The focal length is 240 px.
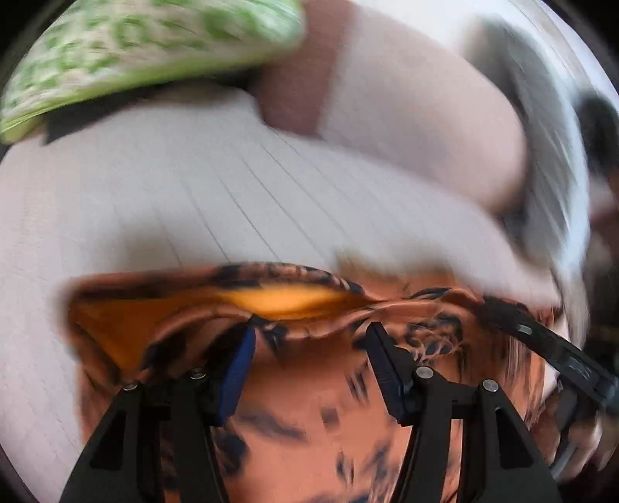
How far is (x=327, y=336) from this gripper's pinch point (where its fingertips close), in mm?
23

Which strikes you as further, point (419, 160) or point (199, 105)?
point (419, 160)

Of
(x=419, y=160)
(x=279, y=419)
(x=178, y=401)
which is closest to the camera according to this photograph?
(x=178, y=401)

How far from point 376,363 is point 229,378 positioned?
6.4cm

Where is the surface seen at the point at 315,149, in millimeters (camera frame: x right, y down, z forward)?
(9, -141, 268)

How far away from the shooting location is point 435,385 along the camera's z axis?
0.224ft

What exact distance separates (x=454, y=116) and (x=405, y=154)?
106 millimetres

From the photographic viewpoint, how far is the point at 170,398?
6.6cm

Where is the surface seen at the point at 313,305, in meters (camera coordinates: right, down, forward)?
(0.004, 0.026, 0.151)

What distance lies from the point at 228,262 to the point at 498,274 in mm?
364

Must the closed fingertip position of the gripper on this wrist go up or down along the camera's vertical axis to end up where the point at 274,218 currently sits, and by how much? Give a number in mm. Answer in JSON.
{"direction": "up", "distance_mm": 74}

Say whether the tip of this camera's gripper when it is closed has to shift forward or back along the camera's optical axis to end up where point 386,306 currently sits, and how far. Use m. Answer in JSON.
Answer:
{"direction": "forward", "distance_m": 0.029}

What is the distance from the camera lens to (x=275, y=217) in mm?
199

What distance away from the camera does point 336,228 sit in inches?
8.41

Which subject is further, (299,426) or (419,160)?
(419,160)

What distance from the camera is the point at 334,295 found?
6.15 inches

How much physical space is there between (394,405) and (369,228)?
0.179 metres

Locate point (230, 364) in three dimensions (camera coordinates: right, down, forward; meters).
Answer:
(-0.031, 0.040, 0.086)

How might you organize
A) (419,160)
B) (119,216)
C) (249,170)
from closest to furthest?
(119,216) → (249,170) → (419,160)

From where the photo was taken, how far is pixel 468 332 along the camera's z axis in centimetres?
17.1

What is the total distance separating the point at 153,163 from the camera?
0.180 m

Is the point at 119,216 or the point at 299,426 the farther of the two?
the point at 119,216

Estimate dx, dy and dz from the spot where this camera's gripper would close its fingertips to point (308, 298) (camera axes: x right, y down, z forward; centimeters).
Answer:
(0.1, -1.4, 1.9)

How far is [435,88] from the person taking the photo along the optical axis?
0.229 meters

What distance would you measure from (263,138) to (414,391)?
276 mm

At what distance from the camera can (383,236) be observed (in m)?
0.228

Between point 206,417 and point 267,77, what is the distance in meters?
0.347
